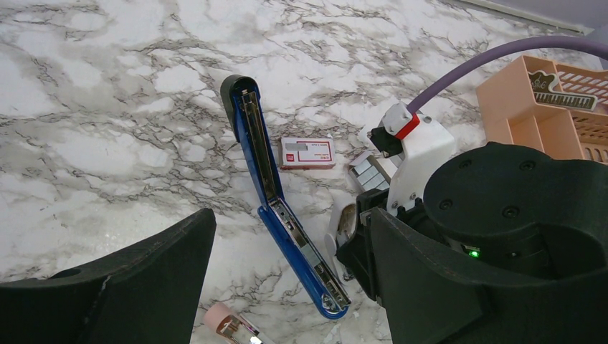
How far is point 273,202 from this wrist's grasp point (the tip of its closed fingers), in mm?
191

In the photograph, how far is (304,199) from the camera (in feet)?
1.246

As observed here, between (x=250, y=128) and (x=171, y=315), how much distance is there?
0.196m

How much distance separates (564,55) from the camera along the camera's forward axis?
63.9 centimetres

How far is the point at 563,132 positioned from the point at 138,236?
0.570 m

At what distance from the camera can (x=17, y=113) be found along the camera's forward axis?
12.49 inches

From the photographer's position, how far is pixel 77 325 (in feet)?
0.193

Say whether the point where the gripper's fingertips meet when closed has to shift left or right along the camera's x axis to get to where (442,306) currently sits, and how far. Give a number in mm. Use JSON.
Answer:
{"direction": "right", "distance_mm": 39}

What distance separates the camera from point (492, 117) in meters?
0.491

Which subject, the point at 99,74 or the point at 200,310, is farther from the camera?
the point at 99,74

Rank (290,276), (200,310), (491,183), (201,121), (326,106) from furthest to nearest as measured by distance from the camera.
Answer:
1. (326,106)
2. (201,121)
3. (290,276)
4. (200,310)
5. (491,183)

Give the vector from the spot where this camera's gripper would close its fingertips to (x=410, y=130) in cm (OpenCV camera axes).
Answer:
(7.7, -4.9, 5.9)

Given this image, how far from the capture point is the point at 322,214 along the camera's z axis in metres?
0.381

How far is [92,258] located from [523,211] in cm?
35.0

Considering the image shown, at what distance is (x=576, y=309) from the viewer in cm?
4.2

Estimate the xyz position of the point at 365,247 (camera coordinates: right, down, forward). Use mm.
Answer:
(54, 66, 286)

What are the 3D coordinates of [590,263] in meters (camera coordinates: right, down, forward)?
(0.105, 0.032, 0.114)

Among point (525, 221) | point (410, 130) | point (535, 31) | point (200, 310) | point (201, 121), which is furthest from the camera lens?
point (535, 31)

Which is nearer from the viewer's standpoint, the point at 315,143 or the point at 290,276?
the point at 290,276

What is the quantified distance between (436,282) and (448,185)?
92mm

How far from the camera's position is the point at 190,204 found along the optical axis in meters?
0.340

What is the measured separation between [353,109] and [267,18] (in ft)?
0.594

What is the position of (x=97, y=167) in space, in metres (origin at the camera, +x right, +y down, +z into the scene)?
(-0.221, -0.009, 0.324)

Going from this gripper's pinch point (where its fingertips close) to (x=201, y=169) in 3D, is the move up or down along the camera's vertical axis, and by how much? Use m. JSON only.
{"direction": "up", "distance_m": 0.026}

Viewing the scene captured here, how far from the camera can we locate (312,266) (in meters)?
0.330

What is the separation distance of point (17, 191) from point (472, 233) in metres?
0.388
